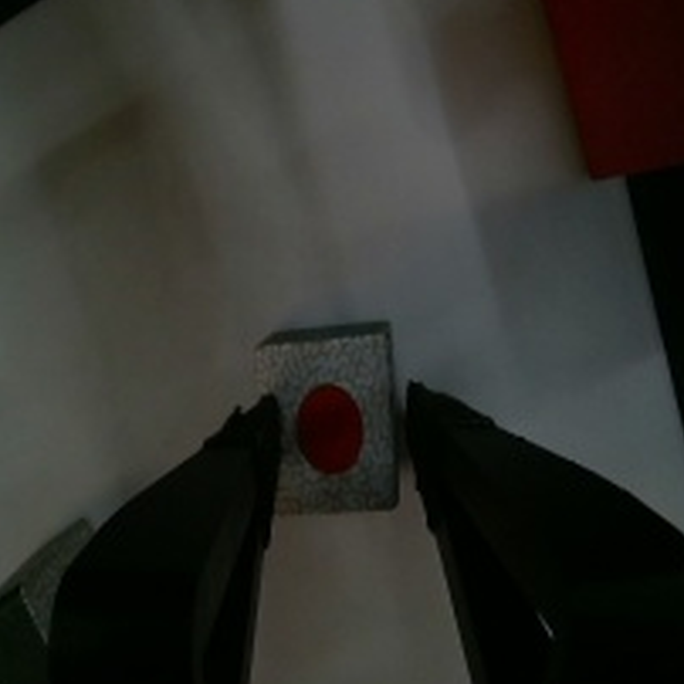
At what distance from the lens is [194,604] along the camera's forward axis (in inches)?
2.74

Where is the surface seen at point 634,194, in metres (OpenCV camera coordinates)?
(0.083, -0.031, 0.152)

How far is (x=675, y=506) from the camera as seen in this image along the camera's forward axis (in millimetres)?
164

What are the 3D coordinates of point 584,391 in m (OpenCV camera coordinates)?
(0.072, 0.011, 0.160)

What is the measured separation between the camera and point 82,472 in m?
0.166

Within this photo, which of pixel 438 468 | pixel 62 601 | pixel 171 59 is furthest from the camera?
pixel 171 59

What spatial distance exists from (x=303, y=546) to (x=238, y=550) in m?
0.070

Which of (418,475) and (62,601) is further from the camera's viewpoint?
(418,475)

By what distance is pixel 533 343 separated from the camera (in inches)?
6.23

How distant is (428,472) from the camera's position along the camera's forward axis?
131 millimetres

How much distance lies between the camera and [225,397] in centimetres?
16.2

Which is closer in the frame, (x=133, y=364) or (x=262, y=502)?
(x=262, y=502)

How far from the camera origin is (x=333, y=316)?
0.158 m

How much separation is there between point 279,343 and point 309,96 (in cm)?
5.3

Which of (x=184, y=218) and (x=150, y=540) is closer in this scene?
(x=150, y=540)

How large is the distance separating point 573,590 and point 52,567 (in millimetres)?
141

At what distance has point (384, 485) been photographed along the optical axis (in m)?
0.143

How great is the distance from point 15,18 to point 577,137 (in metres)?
0.163

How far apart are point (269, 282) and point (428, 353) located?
0.164 ft

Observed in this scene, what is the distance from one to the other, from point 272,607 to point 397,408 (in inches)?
2.53

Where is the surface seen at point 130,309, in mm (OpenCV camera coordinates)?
(-65, -7, 159)

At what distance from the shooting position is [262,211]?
155 millimetres

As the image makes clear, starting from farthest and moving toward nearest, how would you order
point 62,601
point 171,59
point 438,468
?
1. point 171,59
2. point 438,468
3. point 62,601
